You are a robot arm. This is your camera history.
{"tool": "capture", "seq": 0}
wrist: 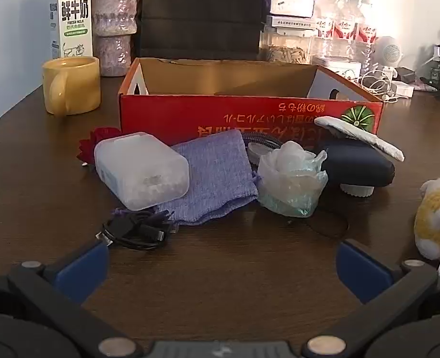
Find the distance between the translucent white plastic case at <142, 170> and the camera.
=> 0.299 meters
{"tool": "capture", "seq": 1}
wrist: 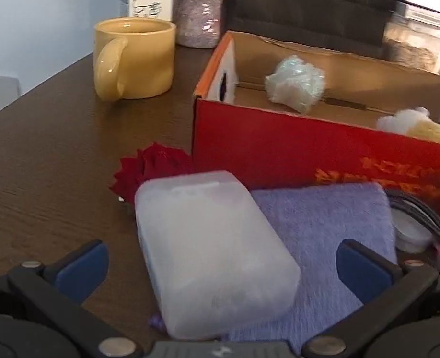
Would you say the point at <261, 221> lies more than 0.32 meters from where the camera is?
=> No
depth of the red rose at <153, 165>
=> 0.229 meters
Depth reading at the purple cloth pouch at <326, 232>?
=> 0.203 meters
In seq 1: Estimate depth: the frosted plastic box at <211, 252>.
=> 0.161 meters
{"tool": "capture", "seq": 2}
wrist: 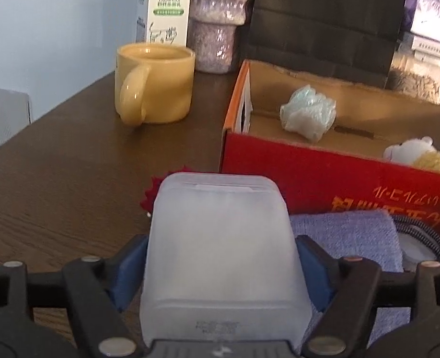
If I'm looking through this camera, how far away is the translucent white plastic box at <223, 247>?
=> 0.120 meters
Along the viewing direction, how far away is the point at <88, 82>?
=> 0.797 meters
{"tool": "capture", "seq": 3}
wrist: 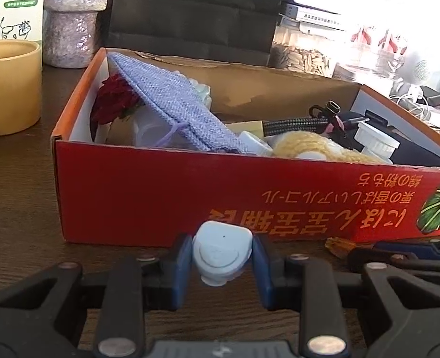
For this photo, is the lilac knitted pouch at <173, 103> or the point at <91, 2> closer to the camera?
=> The lilac knitted pouch at <173, 103>
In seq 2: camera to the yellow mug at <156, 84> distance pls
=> 0.384 meters
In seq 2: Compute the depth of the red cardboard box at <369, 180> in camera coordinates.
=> 0.251 meters
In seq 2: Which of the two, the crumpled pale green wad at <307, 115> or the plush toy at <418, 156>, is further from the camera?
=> The crumpled pale green wad
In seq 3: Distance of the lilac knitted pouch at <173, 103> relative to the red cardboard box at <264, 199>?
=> 0.093 meters
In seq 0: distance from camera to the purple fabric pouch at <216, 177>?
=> 0.333 meters
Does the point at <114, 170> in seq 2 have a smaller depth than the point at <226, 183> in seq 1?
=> No
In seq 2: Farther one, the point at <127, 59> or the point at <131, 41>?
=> The point at <131, 41>
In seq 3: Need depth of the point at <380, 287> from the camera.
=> 0.081 meters
